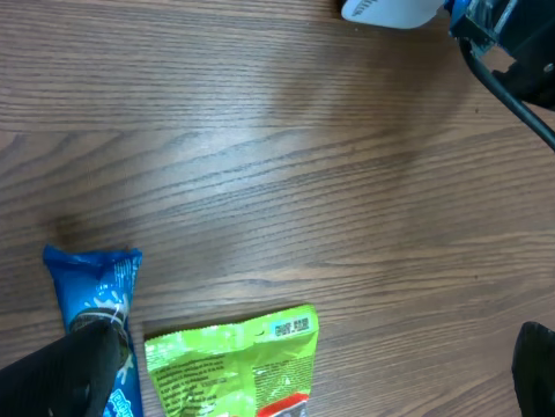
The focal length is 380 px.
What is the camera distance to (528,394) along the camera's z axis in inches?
3.20

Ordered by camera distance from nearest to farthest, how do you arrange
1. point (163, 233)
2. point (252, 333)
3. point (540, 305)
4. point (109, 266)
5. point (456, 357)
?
point (109, 266), point (163, 233), point (252, 333), point (456, 357), point (540, 305)

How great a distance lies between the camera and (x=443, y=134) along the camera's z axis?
37.2cm

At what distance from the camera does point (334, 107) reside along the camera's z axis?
13.24 inches

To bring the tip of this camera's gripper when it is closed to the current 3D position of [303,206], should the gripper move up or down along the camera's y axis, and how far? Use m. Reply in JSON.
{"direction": "up", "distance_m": 0.036}

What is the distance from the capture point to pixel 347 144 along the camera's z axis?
34.2 cm

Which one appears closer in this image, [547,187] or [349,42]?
[349,42]

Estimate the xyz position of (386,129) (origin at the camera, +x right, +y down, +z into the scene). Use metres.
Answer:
(0.105, -0.076, 0.352)

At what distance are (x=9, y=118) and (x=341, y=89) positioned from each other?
25.3 centimetres

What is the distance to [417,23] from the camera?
0.337 m

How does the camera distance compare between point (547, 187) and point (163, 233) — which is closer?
point (163, 233)

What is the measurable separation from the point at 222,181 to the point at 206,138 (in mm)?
36

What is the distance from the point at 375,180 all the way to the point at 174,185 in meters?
0.181

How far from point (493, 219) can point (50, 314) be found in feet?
1.389

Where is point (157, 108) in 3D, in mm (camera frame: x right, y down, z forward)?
(-90, -76, 296)

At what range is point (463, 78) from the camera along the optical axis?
0.375 m

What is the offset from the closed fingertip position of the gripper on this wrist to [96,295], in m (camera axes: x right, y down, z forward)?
(-0.126, 0.024, 0.163)

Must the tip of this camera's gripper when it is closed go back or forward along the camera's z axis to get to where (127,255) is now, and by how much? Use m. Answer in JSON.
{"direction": "forward", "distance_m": 0.180}

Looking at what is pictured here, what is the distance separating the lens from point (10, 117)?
0.888 ft

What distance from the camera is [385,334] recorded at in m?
0.366

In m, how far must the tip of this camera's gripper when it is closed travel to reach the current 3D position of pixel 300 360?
0.259

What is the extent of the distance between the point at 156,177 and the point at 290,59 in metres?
0.149

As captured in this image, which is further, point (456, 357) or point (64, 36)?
point (456, 357)

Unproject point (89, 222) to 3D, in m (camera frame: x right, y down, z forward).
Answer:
(-0.137, 0.011, 0.288)

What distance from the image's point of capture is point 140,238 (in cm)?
29.8

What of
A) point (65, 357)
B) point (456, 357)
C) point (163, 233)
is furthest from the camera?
point (456, 357)

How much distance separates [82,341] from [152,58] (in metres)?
0.258
